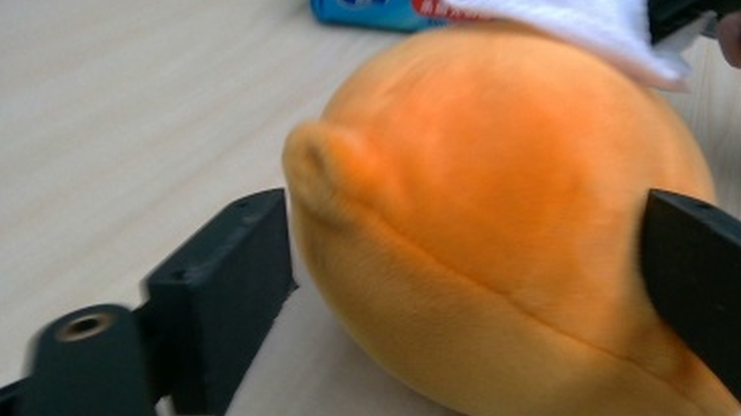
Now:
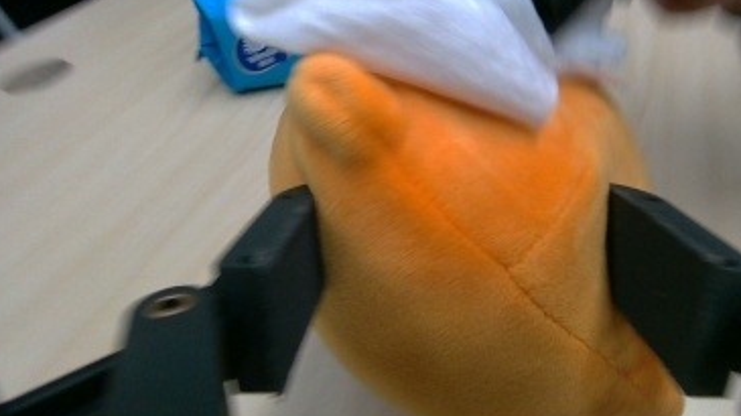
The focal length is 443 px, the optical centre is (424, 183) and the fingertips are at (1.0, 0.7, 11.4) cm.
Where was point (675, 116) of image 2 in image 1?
out of view
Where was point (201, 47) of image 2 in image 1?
out of view
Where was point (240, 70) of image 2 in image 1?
[334, 0]
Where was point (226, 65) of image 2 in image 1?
out of view
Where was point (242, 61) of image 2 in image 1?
out of view
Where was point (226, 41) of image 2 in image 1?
out of view
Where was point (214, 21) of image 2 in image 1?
out of view
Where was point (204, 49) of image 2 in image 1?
out of view
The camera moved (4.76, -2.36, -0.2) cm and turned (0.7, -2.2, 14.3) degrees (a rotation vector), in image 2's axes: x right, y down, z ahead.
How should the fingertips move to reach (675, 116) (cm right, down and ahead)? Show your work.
Match in image 1: out of view, so can't triangulate
Estimated depth ~ 25.5 cm
Right of the camera ~ 14.6 cm
Down from the camera ~ -3.9 cm
From the fingertips = (right, down, depth) - fingertips = (14.6, -3.9, 25.5) - (1.0, 0.7, 11.4) = (13.6, -4.6, 14.1) cm
Would the fingertips close on that exact spot? no
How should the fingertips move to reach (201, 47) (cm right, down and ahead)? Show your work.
Match in image 1: out of view, so can't triangulate
Estimated depth ~ 28.4 cm
Right of the camera = (x - centre x) * depth / focal length = (201 - 424) * 28.4 / 443 = -14.3 cm
Down from the camera = (y - centre y) * depth / focal length = (47 - 183) * 28.4 / 443 = -8.7 cm
From the fingertips = (right, down, depth) - fingertips = (-14.3, -8.7, 28.4) - (1.0, 0.7, 11.4) = (-15.3, -9.4, 17.0) cm
Would the fingertips close on that exact spot? no
